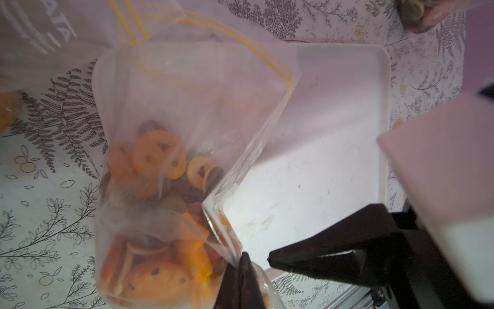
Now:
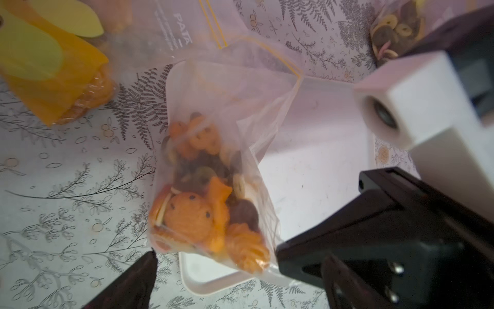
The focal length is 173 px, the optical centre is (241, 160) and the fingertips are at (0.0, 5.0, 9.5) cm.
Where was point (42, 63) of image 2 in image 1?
out of view
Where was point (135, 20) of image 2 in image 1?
out of view
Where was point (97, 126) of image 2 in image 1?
[8, 160]
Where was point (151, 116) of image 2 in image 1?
[86, 134]
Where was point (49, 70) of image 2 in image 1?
out of view
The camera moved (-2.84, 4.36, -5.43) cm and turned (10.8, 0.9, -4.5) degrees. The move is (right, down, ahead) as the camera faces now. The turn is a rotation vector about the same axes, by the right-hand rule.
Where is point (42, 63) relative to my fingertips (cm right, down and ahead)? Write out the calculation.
Same point in image 1: out of view, so can't triangulate
Depth by eye ≈ 13.2 cm
Right of the camera ≈ -15.2 cm
Down from the camera ≈ -7.0 cm
From the fingertips = (right, down, depth) - fingertips = (-15.2, -7.0, 13.2) - (0.0, 5.0, 9.5) = (-15.2, -12.0, 3.7) cm
Would closing now pinch that exact spot? no
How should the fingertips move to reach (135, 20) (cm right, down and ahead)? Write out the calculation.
Same point in image 1: out of view, so can't triangulate
Depth by eye ≈ 12.9 cm
Right of the camera ≈ -7.9 cm
Down from the camera ≈ -9.8 cm
From the fingertips = (right, down, depth) - fingertips = (-7.9, -9.8, 12.9) - (0.0, 5.0, 9.5) = (-7.9, -14.8, 3.4) cm
Would closing now pinch that exact spot? no
